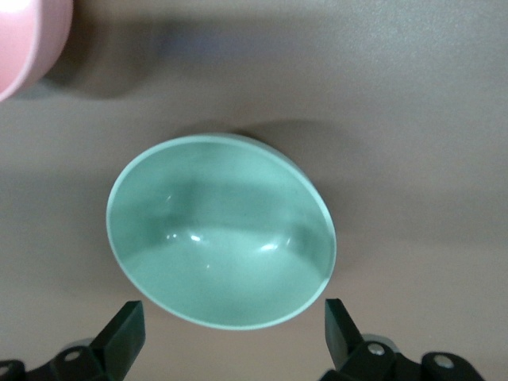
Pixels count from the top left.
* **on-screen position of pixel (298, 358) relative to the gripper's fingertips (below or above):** below
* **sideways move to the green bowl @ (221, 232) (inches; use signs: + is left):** 0.6
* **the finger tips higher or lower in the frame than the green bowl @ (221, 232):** lower
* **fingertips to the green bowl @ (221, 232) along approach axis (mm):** 78
